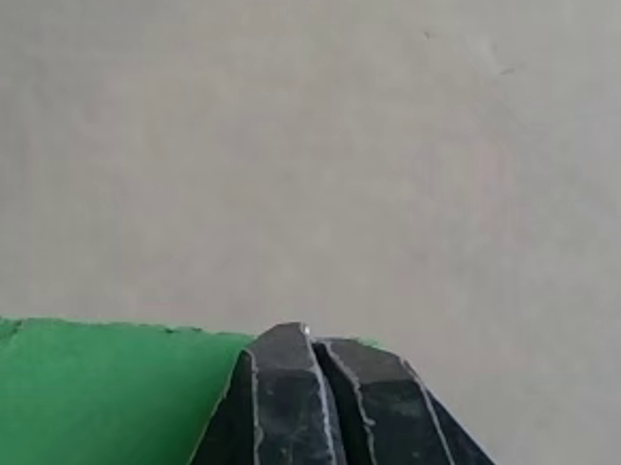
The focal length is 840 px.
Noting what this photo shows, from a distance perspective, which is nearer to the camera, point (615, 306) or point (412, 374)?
point (412, 374)

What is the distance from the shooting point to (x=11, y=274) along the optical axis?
120mm

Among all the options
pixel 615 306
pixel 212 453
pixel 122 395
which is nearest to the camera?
pixel 212 453

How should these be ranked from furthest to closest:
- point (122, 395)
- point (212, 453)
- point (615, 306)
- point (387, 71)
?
point (387, 71), point (615, 306), point (122, 395), point (212, 453)

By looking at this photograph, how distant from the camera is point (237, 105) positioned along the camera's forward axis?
5.59 inches

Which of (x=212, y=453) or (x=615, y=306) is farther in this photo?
(x=615, y=306)

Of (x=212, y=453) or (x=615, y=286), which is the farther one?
(x=615, y=286)

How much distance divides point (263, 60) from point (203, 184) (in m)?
0.030

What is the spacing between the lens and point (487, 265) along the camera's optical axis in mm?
123

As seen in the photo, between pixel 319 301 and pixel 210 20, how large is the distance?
64mm

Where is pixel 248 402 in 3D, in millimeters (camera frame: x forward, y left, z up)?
(73, 6, -15)

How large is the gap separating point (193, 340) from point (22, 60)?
0.072m

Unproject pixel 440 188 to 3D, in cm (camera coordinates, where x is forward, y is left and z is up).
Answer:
(13.2, -2.0, 0.7)

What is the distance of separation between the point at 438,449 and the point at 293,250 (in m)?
0.058

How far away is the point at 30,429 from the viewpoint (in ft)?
0.311

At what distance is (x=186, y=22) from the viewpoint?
6.09 inches

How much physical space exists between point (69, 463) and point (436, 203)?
67 mm

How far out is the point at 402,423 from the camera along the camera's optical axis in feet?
0.234

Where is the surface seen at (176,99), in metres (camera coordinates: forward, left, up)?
(0.142, 0.023, 0.023)

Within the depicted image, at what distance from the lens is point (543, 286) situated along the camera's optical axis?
121 millimetres

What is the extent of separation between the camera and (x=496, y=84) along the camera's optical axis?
0.484 ft

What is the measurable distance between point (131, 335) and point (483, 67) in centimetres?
8.3

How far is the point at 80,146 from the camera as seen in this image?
0.135 metres
